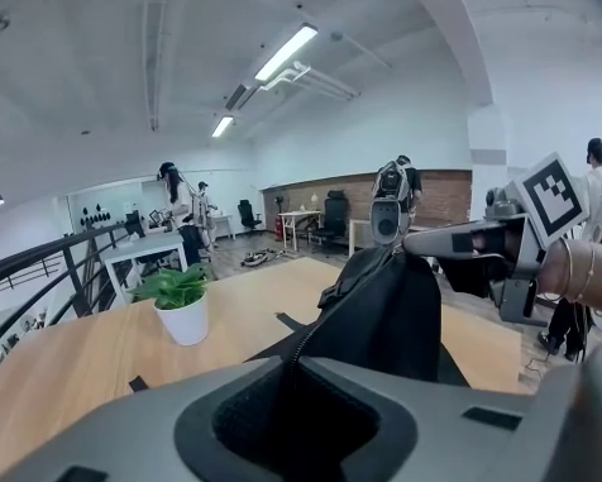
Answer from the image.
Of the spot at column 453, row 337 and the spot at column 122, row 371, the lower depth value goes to the spot at column 122, row 371.
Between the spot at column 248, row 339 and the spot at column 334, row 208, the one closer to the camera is the spot at column 248, row 339.
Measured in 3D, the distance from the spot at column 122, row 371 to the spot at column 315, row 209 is 409 centimetres.
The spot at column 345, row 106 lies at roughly 301 centimetres from the camera.
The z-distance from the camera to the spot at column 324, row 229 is 360 centimetres.
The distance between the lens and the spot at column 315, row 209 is 415 centimetres.
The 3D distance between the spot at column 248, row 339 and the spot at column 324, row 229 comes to 333 centimetres.
